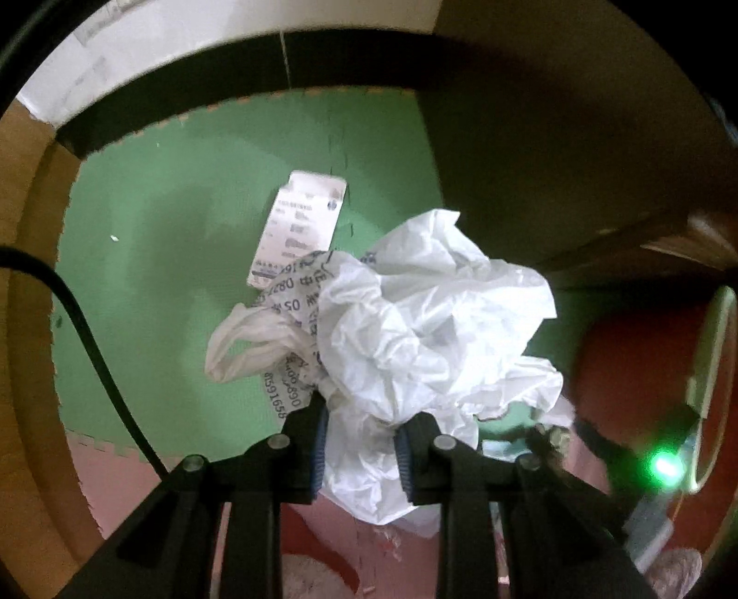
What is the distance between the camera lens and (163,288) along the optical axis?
315mm

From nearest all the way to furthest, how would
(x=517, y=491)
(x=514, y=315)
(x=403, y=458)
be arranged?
(x=517, y=491)
(x=403, y=458)
(x=514, y=315)

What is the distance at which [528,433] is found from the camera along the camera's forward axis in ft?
1.069

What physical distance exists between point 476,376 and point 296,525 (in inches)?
14.86

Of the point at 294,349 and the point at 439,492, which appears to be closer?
the point at 439,492

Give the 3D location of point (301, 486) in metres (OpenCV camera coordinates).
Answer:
(-0.018, 0.051, 0.064)

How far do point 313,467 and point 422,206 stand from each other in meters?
0.347

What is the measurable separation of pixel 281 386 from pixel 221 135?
0.412 metres

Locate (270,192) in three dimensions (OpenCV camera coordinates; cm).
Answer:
(-12.9, -14.3, 34.2)

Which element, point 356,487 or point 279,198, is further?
point 279,198

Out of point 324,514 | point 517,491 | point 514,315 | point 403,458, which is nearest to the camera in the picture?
point 517,491

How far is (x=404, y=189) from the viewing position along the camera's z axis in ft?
1.179

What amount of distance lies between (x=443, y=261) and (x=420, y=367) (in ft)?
0.170

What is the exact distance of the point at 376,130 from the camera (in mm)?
366

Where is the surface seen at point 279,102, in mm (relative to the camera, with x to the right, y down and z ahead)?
(-141, -320, 360)

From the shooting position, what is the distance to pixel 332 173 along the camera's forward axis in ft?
1.156

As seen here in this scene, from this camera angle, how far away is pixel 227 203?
335 millimetres

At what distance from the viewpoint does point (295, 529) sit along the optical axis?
0.293 metres

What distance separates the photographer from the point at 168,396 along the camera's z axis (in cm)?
30.1

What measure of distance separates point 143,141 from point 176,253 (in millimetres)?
264

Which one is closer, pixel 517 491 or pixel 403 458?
pixel 517 491

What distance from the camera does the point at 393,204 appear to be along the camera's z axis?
356mm

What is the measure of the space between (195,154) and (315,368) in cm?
42.1
